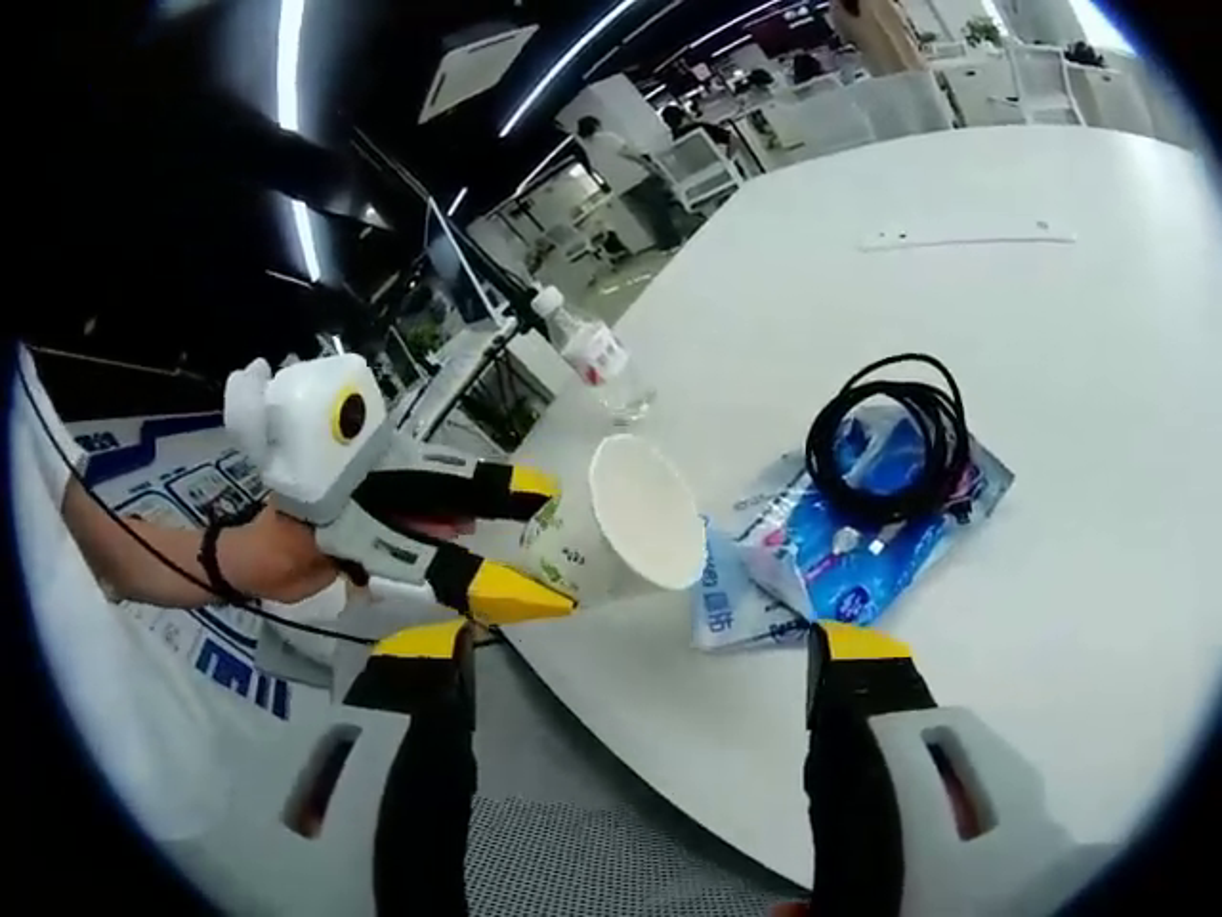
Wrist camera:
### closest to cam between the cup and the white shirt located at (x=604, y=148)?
the cup

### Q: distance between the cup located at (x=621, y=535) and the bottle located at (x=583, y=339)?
about 29.0 cm

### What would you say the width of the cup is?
about 6.4 cm

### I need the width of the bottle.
about 5.4 cm

